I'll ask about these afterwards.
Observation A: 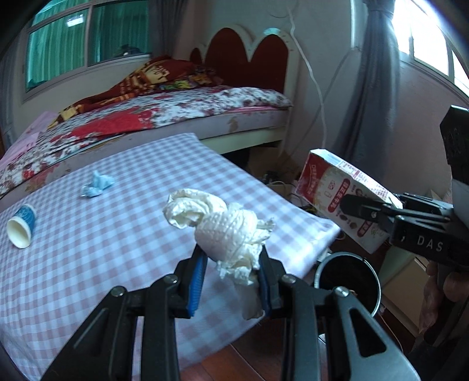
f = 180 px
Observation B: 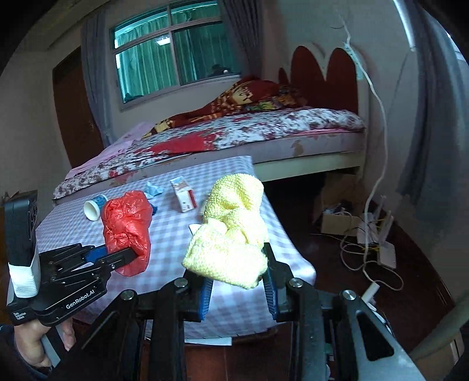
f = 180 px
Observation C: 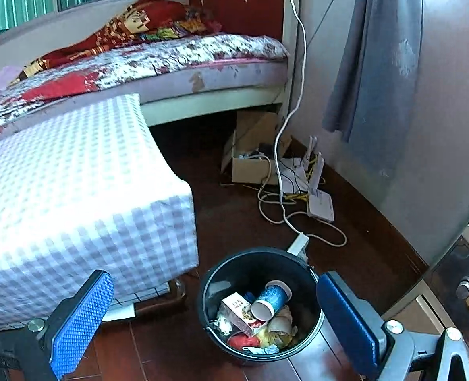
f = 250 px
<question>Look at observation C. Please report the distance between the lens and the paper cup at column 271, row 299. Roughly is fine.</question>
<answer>0.49 meters.</answer>
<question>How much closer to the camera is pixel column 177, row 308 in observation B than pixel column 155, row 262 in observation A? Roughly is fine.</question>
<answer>0.15 meters.</answer>
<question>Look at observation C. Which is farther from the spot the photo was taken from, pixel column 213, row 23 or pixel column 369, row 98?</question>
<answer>Pixel column 213, row 23.</answer>
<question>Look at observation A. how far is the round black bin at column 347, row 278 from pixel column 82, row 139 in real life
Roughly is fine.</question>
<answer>1.00 meters.</answer>
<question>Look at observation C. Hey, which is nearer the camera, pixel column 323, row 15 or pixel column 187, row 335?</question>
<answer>Pixel column 187, row 335.</answer>
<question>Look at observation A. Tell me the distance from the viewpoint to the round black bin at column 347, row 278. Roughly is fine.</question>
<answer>0.47 meters.</answer>
